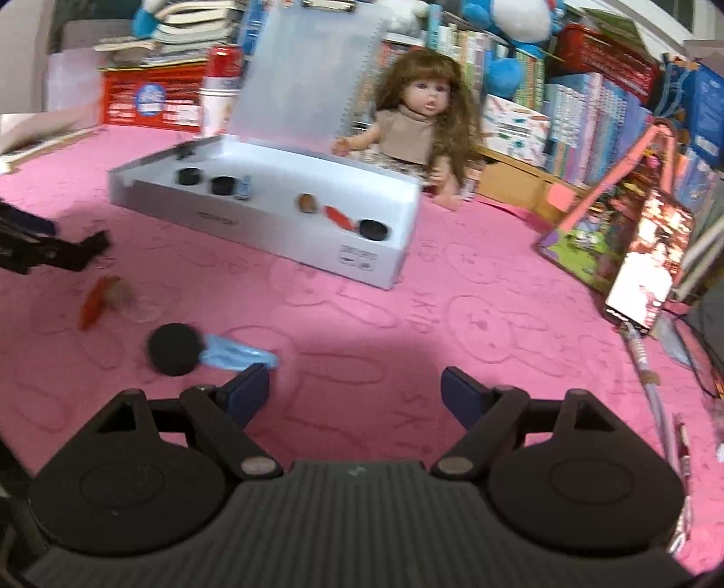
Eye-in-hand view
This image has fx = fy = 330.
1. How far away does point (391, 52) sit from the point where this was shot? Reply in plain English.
48.1 cm, roughly.
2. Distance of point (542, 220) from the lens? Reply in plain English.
Point (542, 220) sits about 52.3 cm away.
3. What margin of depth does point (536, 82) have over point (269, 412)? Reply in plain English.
32.7 cm, approximately.
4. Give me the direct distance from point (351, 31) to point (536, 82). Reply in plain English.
It comes to 35.0 cm.
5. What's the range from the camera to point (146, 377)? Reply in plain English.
14.5 cm from the camera.
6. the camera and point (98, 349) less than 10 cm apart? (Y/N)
N
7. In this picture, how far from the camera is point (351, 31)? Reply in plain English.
44.9 cm, roughly.
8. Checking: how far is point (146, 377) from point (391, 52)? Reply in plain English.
I get 59.0 cm.
